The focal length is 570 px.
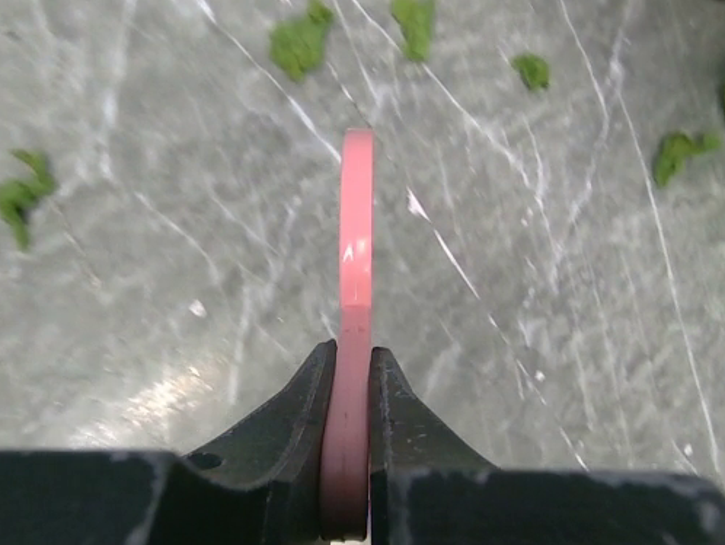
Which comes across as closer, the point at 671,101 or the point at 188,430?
the point at 188,430

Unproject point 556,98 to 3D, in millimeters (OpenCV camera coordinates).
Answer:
(165, -148, 482)

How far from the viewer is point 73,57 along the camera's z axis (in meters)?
0.410

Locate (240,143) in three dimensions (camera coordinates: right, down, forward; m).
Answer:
(-0.088, -0.094, 0.422)

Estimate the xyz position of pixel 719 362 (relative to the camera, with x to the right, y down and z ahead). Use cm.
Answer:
(30.2, 7.6, 46.6)

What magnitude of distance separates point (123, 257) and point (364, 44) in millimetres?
245

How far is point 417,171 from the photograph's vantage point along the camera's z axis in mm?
445

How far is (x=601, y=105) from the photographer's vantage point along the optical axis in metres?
0.490

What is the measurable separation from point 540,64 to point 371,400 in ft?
1.469

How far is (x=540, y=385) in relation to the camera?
0.432m

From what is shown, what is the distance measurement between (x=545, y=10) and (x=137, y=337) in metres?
0.426

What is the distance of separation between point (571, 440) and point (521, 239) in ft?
0.527

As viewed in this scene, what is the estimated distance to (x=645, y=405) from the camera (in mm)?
446

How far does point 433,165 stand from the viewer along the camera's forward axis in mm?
448

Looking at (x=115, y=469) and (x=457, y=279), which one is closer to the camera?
(x=115, y=469)

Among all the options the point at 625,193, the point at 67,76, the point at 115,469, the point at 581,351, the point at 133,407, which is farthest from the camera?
the point at 625,193

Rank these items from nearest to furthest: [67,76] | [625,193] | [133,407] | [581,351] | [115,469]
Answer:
[115,469] → [133,407] → [67,76] → [581,351] → [625,193]

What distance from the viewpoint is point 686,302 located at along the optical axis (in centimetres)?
47.0

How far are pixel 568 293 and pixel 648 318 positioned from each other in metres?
0.075

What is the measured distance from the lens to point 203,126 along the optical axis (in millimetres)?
419

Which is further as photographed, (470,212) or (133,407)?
(470,212)

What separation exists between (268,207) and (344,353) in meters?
0.303

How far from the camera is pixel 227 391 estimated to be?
0.388m
